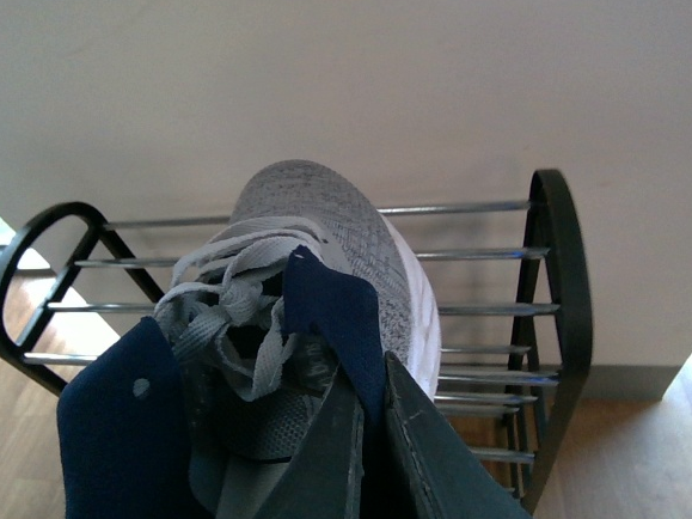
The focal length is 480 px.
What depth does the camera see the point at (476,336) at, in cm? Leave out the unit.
71

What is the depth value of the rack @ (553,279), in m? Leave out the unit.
0.33

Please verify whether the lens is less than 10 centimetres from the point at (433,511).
yes

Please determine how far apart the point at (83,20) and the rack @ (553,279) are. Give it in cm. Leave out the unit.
43

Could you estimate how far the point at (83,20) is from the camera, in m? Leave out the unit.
0.40

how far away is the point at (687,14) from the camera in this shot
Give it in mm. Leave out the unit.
348

